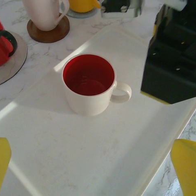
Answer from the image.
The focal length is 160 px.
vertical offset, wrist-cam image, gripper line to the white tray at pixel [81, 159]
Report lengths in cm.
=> Down by 14.6 cm
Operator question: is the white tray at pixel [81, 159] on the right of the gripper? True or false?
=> False
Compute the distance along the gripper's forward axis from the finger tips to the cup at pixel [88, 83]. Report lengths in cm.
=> Roughly 22.5 cm
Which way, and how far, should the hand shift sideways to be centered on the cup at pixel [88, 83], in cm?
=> Left by 0.5 cm
